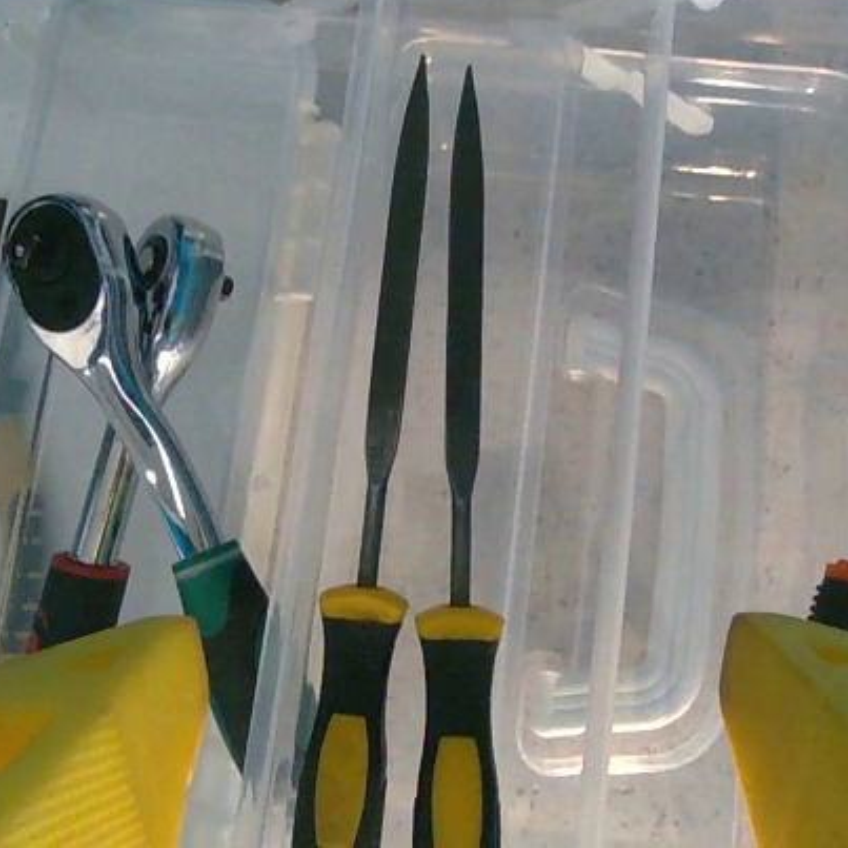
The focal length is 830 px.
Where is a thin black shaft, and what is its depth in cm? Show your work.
Position in the image: (411, 163)
Edges: (366, 586), (422, 59)
Apparent size = sqrt((422 - 366)^2 + (586 - 59)^2) = 530 px
Physical size ≈ 11.4 cm
Depth = focal length * physical size / apparent size = 830 * 11.4 / 530 = 17.9 cm
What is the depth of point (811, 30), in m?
0.182
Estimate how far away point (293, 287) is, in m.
0.222
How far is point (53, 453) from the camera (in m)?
0.280
